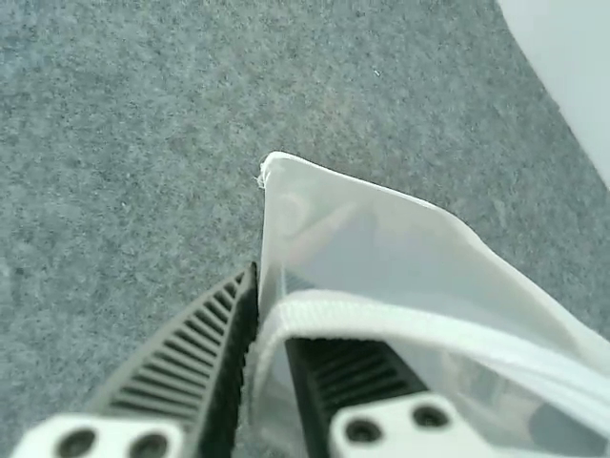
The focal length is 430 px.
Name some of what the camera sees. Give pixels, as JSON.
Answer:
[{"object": "pouch", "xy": [381, 248]}]

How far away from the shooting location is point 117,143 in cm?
26.0

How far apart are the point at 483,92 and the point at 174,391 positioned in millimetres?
385

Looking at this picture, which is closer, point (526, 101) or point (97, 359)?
point (97, 359)

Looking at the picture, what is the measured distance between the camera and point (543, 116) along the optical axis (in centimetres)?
40.7

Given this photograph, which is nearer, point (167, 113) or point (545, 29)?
point (167, 113)

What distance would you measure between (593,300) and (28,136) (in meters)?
0.465

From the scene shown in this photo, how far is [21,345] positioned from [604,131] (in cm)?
51.0

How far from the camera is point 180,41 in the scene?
0.283m

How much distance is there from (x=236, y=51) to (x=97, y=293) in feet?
0.596

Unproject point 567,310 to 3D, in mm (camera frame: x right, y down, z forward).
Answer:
(235, 69, 385)

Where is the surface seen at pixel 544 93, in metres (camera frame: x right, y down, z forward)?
(0.230, -0.134, 0.412)

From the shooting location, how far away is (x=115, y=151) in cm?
25.9

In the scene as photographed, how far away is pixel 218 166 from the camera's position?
28.0cm

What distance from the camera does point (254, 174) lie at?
0.944 ft

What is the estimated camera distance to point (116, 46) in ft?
0.879

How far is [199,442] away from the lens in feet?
0.244

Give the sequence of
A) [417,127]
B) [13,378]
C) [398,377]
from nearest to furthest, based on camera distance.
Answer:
[398,377] < [13,378] < [417,127]
